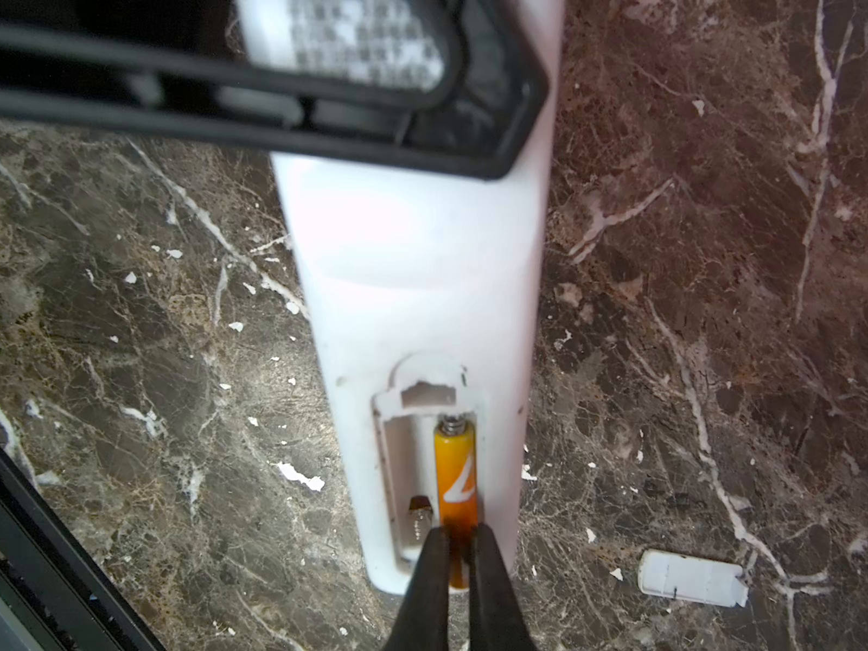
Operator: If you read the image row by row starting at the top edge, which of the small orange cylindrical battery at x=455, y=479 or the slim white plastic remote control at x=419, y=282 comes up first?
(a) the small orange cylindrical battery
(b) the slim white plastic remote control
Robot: (b)
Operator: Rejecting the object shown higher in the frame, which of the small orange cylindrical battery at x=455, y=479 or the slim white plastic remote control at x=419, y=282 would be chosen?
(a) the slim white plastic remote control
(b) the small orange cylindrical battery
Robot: (b)
